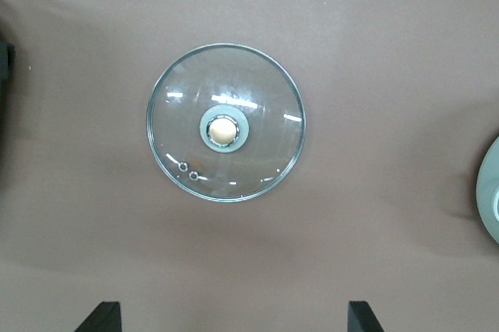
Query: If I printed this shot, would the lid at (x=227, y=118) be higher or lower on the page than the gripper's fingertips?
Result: Higher
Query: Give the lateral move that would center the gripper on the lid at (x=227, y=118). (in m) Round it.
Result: Left: 0.04m
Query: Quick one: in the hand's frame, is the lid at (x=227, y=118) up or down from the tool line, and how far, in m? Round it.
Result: Up: 0.09m
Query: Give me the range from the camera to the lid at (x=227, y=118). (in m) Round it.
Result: Around 0.54m
